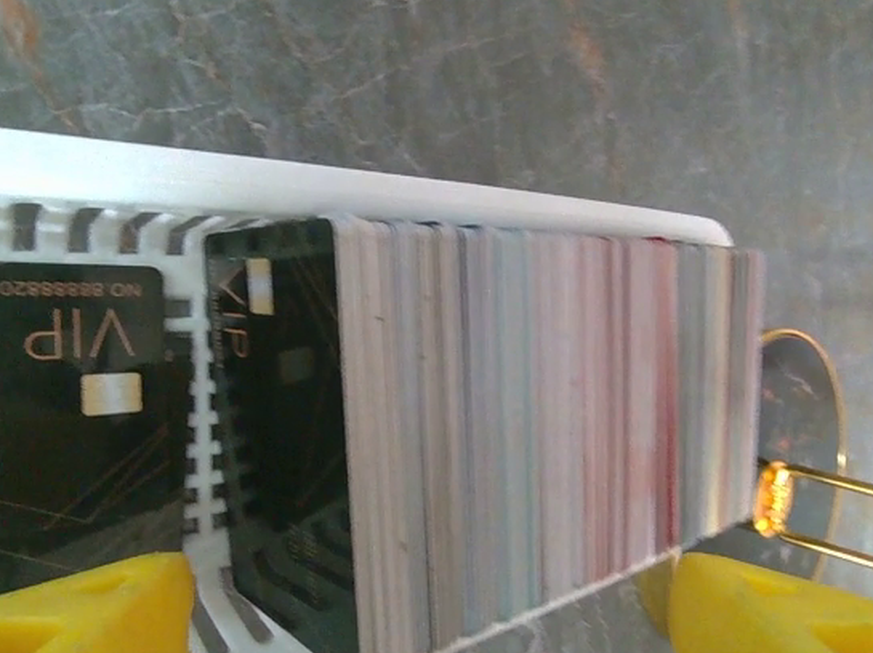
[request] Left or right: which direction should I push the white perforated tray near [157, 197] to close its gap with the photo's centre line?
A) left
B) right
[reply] B)
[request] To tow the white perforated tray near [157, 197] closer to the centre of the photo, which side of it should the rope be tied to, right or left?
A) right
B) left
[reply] A)
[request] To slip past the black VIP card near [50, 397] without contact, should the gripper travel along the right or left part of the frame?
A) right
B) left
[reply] A)
